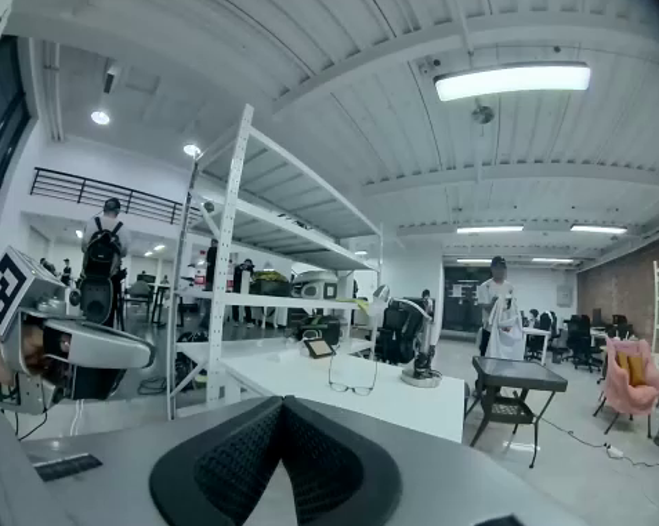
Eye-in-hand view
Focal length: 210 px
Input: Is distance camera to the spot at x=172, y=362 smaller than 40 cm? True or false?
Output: false
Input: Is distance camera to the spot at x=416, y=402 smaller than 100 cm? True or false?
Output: true
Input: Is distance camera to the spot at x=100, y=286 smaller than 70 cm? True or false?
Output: false
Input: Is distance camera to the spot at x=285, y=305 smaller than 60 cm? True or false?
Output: false
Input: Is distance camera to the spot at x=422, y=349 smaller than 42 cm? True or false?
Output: false
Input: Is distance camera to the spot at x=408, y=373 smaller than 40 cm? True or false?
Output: false
